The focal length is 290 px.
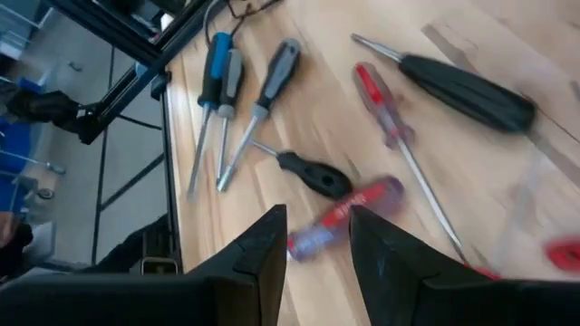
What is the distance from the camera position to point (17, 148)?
110.99 inches

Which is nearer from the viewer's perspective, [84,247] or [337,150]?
[337,150]

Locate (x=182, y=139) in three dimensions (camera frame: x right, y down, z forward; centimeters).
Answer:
(-16.7, -3.8, 45.0)

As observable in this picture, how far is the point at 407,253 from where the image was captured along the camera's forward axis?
68mm

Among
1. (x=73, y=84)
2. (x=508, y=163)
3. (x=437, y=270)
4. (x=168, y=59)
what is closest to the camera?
(x=437, y=270)

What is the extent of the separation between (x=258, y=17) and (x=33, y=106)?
47.5cm

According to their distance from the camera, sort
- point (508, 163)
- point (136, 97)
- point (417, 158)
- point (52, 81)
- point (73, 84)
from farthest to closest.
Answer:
point (52, 81) > point (73, 84) > point (136, 97) > point (417, 158) > point (508, 163)

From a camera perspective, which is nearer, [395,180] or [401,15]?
[395,180]

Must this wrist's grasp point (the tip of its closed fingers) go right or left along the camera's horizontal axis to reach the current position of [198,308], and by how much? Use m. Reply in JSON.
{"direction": "left", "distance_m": 0.022}

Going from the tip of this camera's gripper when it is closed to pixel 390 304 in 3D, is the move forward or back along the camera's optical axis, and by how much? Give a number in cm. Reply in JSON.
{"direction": "back", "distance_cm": 3.7}

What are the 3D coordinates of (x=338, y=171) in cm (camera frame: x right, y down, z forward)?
(4.2, 0.6, 25.8)

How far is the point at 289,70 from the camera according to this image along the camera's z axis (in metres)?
0.34

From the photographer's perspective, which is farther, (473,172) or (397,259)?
(473,172)

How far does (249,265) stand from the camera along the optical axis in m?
0.06

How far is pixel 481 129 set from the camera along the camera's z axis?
22.0 cm

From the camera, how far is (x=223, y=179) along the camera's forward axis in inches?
13.98

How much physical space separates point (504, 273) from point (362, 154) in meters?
0.14

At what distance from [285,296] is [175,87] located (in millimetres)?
415

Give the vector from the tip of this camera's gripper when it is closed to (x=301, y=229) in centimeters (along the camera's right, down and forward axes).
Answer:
(-0.1, 3.9, 15.0)

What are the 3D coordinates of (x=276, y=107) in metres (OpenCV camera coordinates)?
(-0.017, -0.069, 0.355)

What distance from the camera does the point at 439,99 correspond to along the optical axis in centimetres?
23.6

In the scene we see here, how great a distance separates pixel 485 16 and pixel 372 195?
18.3cm

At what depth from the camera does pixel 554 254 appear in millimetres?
170

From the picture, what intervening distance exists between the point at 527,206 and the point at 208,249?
0.990 feet

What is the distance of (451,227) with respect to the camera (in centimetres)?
20.9

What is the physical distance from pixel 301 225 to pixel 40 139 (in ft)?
13.11

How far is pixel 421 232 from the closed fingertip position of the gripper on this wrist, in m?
0.14
